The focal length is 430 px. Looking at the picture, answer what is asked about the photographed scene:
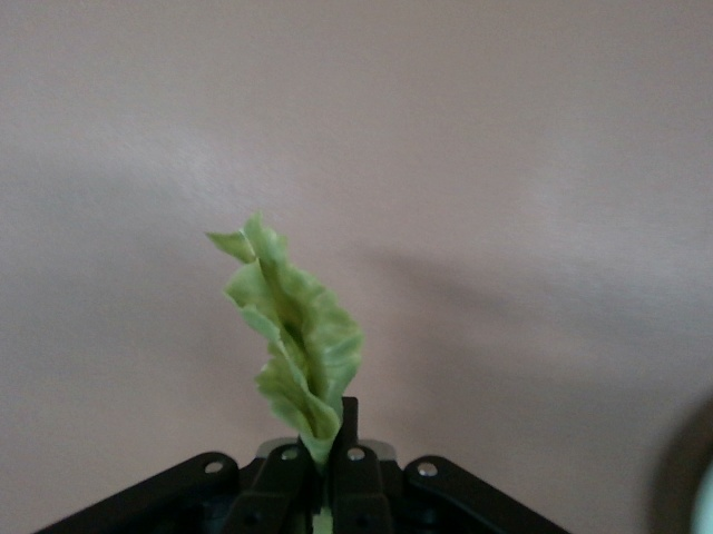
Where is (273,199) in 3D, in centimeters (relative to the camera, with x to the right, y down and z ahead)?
(-5.5, -4.6, 27.3)

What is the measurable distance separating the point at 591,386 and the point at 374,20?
0.863 ft

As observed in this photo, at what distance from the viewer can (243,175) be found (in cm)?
27.3

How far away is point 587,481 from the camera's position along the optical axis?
276 mm

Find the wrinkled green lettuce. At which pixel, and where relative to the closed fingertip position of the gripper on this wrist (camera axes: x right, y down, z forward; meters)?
(296, 335), offset (-0.008, -0.043, -0.036)

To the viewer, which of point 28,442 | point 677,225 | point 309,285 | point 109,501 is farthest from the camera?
point 28,442

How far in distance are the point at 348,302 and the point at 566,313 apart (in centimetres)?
13.6

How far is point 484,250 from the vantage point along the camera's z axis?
26.7cm

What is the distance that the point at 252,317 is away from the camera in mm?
131

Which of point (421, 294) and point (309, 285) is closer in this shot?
point (309, 285)

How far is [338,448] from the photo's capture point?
0.124 m

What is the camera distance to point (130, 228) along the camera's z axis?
0.282 m

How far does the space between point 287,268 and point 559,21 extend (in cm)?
23.4

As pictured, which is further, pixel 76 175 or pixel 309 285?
pixel 76 175

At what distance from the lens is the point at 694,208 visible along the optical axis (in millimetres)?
256

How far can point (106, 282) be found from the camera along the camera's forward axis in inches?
11.27

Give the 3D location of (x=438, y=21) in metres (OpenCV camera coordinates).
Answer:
(0.047, -0.150, 0.257)

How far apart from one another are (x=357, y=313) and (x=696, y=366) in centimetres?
21.3
